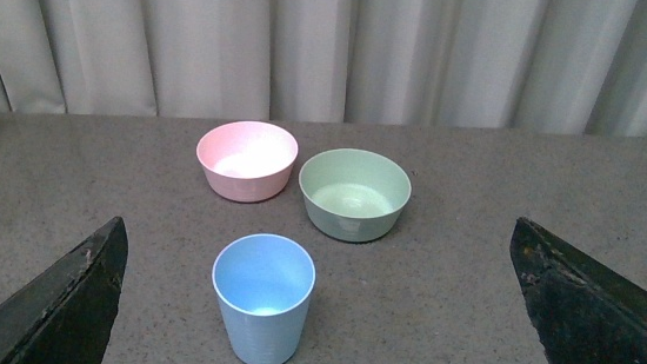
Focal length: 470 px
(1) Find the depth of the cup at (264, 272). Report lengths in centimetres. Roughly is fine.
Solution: Approximately 39 centimetres.
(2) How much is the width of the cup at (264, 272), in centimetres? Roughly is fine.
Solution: Approximately 7 centimetres.
